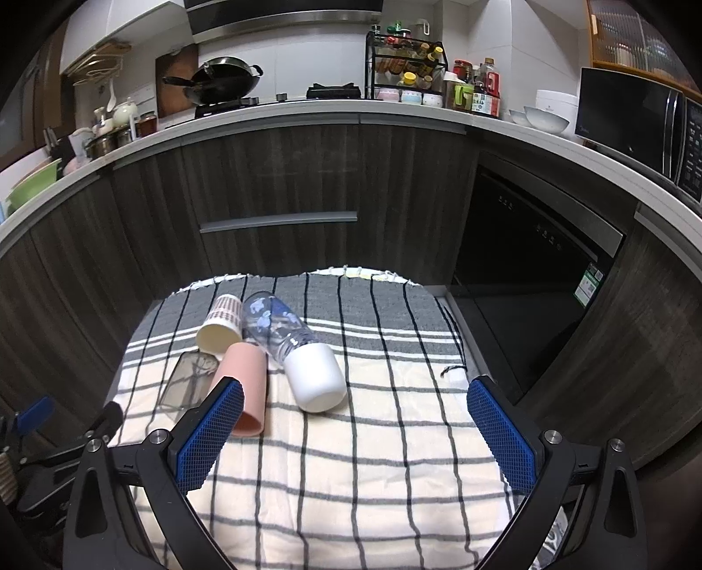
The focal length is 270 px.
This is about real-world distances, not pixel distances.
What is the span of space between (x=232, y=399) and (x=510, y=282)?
2.564 ft

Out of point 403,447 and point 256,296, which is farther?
point 256,296

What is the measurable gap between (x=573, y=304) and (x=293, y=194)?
86.6 centimetres

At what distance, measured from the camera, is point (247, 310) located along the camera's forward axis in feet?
1.216

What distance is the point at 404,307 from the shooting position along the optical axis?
47.3 cm

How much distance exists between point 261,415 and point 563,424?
0.627m

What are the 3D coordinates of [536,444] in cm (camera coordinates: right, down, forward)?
(5.5, 4.3, 6.0)

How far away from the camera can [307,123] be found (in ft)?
2.247

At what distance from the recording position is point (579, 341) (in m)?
0.425

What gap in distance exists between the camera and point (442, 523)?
0.209 metres

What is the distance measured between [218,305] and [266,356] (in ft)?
0.399

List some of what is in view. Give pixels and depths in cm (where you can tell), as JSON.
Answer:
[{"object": "pink cup", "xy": [245, 377]}, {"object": "small table", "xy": [395, 439], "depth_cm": 29.6}, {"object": "white cap", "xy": [313, 377], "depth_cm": 29.6}, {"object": "smoky clear square cup", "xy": [188, 382]}, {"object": "wok", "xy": [219, 81]}, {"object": "patterned paper cup", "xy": [221, 325], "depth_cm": 34.1}]

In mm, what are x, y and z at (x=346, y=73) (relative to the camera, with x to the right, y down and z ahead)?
(-42, -1108, 965)

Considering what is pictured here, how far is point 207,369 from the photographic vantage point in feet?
1.183

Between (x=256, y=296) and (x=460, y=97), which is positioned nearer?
(x=256, y=296)

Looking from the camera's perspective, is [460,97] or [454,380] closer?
[454,380]

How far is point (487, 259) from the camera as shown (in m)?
0.810

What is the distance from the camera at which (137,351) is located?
36.8 cm
